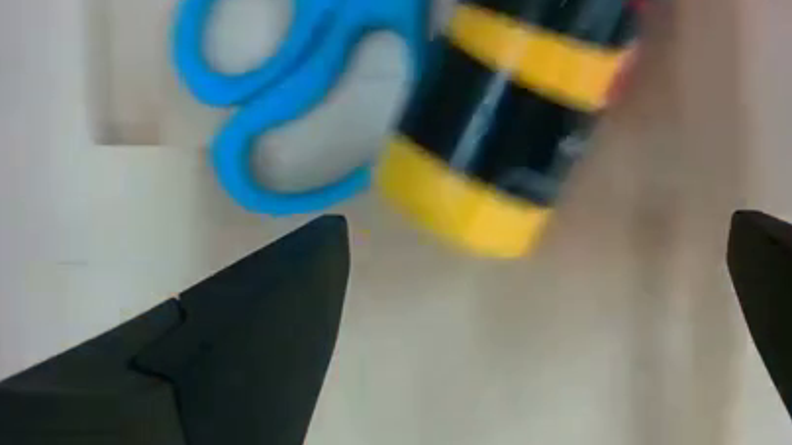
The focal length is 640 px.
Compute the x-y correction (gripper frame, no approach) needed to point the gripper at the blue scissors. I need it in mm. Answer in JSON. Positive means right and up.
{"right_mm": -55, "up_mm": 11}
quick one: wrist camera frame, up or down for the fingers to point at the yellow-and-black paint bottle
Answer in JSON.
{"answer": "up"}
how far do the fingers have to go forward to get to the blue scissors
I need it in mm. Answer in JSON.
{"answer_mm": 37}
